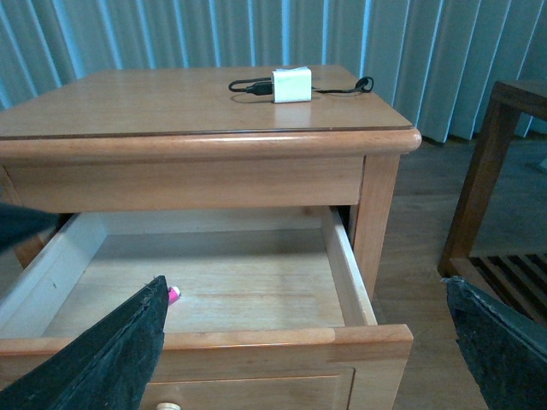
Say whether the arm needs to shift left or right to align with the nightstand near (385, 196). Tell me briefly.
Right, that's it.

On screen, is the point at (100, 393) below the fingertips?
Yes.

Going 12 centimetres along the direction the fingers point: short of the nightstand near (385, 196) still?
yes

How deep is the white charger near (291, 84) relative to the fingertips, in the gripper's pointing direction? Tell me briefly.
36.7 centimetres or so.

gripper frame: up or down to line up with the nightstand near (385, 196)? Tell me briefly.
Move the gripper down.

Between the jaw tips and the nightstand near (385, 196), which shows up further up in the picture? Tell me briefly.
The nightstand near (385, 196) is further up in the picture.

